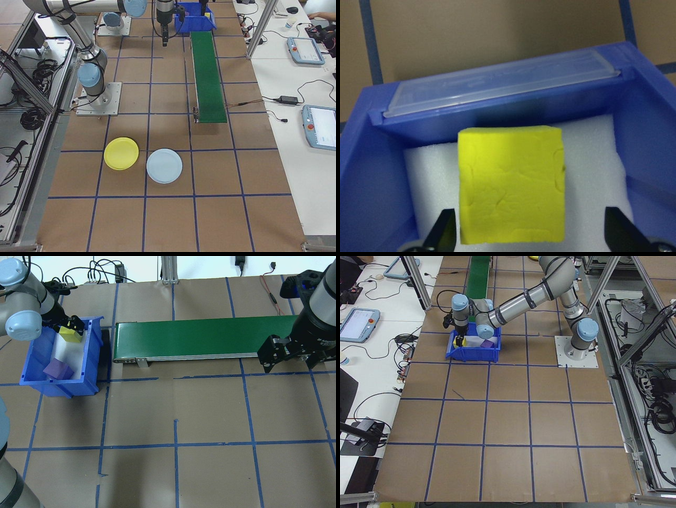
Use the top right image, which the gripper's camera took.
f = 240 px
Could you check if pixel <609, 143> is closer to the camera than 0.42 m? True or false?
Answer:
True
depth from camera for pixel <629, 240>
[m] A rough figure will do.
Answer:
0.11 m
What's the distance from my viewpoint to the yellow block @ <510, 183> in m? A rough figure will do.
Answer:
0.13 m
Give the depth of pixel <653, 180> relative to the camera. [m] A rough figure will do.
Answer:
0.16 m
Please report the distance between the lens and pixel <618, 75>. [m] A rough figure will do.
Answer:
0.16 m
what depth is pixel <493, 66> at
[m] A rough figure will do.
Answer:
0.18 m
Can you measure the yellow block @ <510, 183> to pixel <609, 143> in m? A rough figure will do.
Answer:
0.10 m
